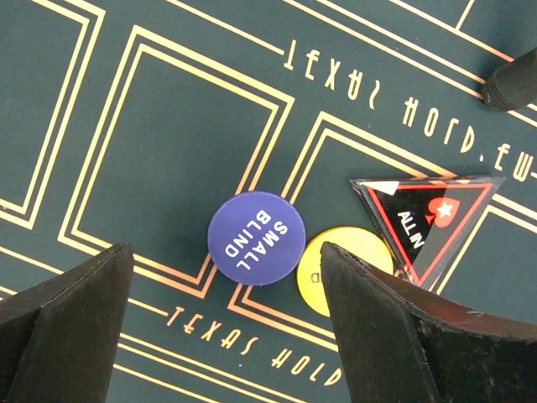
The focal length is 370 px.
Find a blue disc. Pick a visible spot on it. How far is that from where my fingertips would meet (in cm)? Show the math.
Where the fingertips would meet: pixel (224, 271), depth ≈ 14.8 cm
Blue disc: pixel (255, 230), depth ≈ 17.6 cm
Ahead = object depth − fingertip depth = 17.6 − 14.8 = 2.8 cm
Right of the fingertips ≈ 1.5 cm
Down from the fingertips ≈ -1.5 cm
Total distance = √(ahead² + right² + down²) = √(2.8² + 1.5² + (-1.5)²) = 3.5 cm
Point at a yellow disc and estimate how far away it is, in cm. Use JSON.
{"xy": [357, 239], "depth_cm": 17.7}
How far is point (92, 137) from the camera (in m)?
0.168
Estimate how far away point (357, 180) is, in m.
0.171
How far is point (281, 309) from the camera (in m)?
0.189
